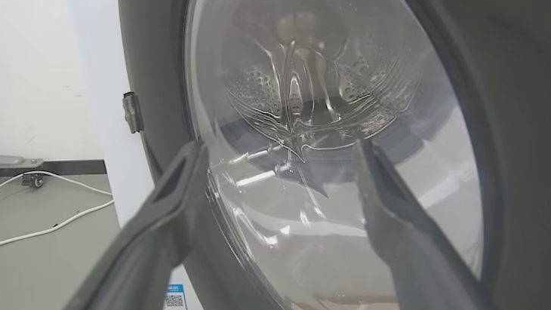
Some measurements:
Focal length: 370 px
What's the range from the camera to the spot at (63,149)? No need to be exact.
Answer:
The spot at (63,149) sits about 1.15 m away.
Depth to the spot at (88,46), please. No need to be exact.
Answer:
Somewhere near 0.43 m.
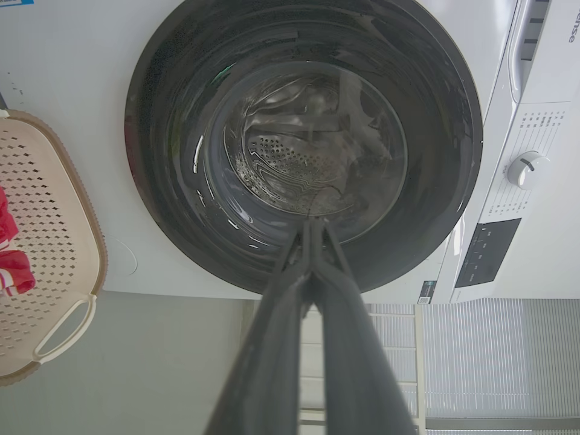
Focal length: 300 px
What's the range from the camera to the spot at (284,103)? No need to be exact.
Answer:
The spot at (284,103) sits about 0.45 m away.
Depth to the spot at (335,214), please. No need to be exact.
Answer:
Somewhere near 0.53 m.
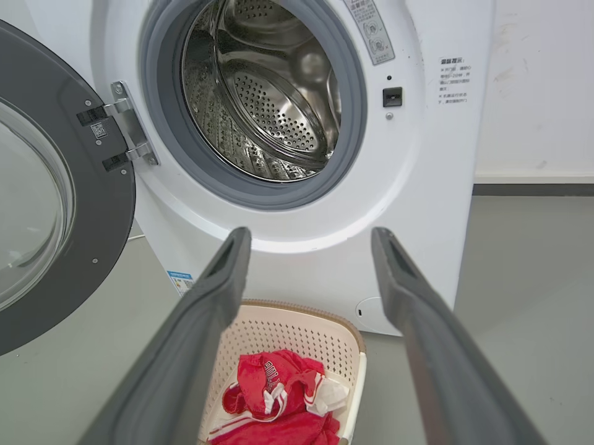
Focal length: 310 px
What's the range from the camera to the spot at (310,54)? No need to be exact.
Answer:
The spot at (310,54) sits about 0.72 m away.
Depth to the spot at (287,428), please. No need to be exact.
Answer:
Somewhere near 0.46 m.
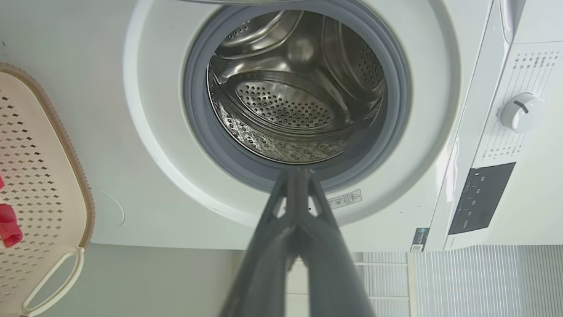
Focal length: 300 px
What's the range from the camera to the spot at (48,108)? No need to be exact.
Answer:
The spot at (48,108) sits about 0.43 m away.
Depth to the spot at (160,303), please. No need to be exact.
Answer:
Somewhere near 1.00 m.
